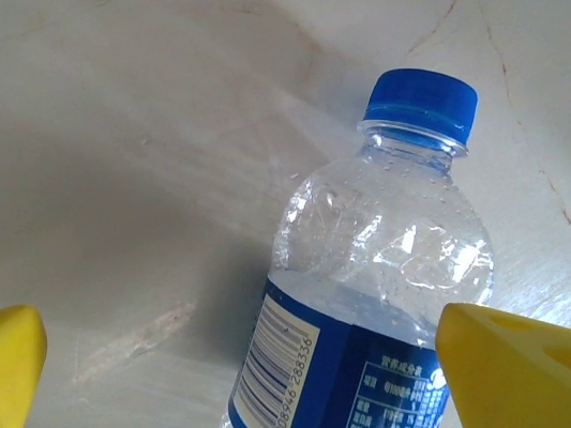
how much do we shift the wrist sideways to center the fingers on the bottle at x=377, y=268
Answer:
right: 1.4 inches
How far forward of the tool tip is the bottle at x=377, y=268, along the tool axis?
Answer:
0.7 inches
